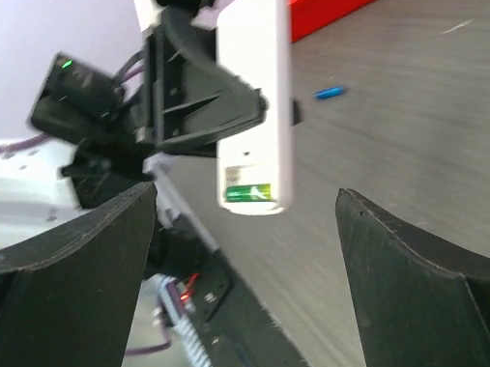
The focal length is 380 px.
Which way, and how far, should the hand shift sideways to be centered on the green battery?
Left 0.5 centimeters.
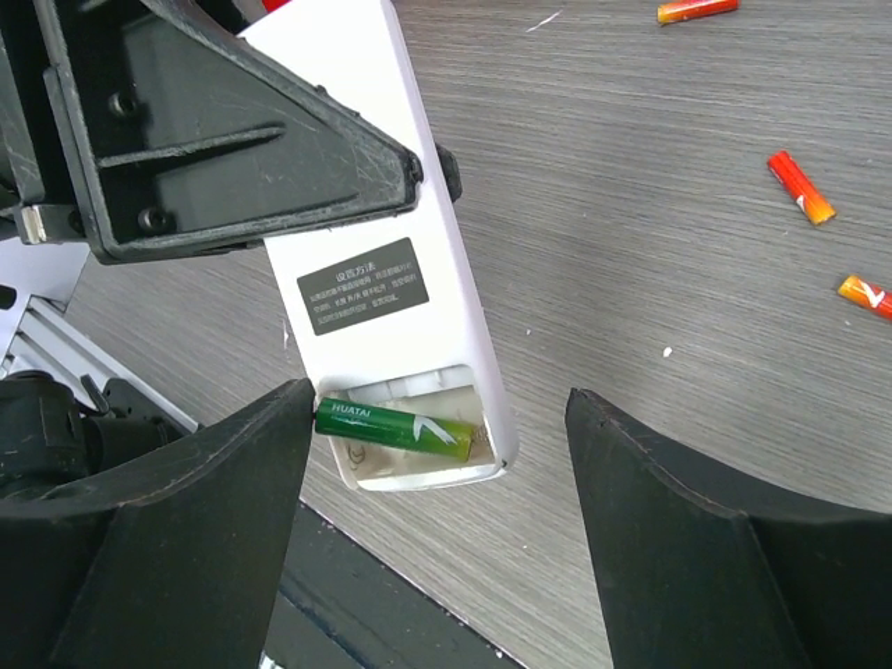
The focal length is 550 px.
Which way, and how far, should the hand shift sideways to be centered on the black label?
Left 1.6 centimeters.
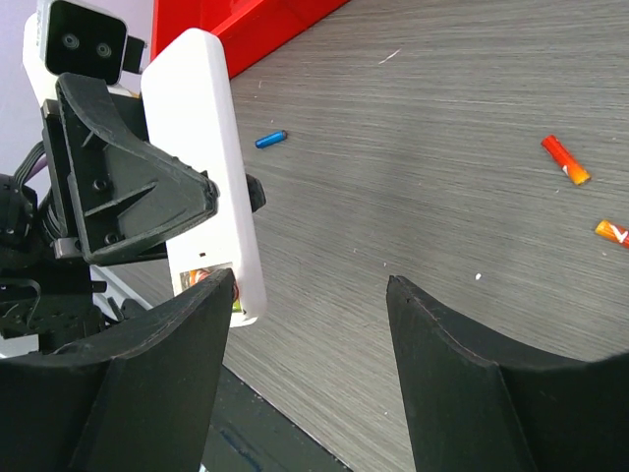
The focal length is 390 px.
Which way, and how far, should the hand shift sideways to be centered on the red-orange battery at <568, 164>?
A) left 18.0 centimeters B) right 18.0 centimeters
B)
